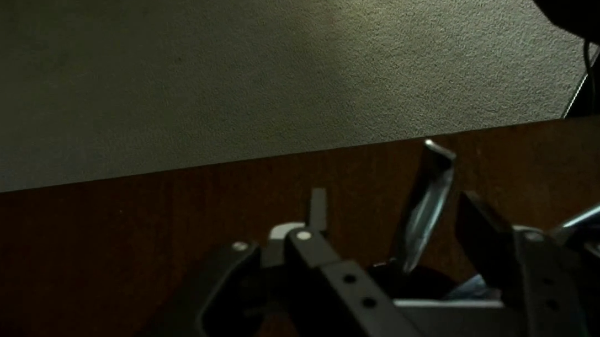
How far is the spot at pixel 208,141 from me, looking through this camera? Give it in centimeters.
116.3 centimeters.
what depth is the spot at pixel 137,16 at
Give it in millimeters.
1293 millimeters.
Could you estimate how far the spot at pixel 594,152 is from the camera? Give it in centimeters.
28.1 centimeters.
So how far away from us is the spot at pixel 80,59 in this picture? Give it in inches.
49.6 inches.
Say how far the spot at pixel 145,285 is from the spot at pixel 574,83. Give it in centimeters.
125.5 centimeters.
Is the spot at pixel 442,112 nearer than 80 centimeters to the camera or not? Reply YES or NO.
NO.
